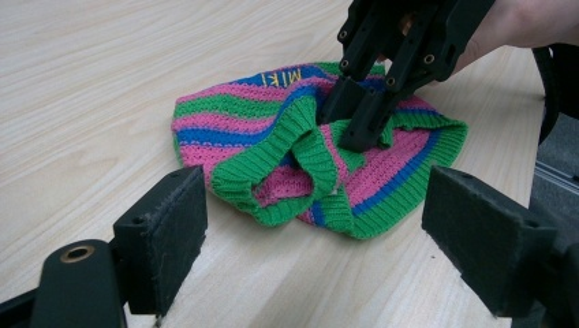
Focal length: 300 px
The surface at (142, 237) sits 7 cm from the camera.
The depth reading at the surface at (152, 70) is 25 cm.
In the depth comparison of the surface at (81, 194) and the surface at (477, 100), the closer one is the surface at (81, 194).
